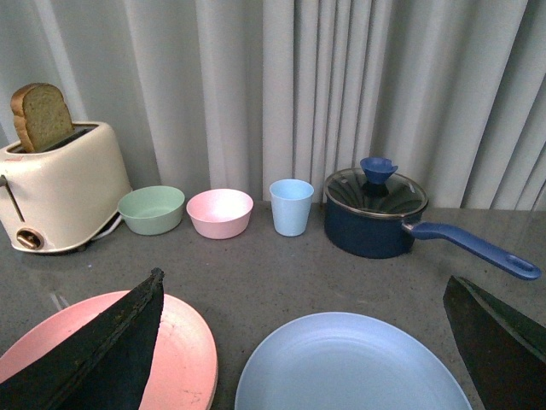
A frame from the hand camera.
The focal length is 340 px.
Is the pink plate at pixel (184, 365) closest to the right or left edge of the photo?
left

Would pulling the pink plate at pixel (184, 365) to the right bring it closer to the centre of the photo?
yes

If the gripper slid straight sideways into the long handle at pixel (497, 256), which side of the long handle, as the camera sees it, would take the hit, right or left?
left

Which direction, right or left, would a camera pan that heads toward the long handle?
right

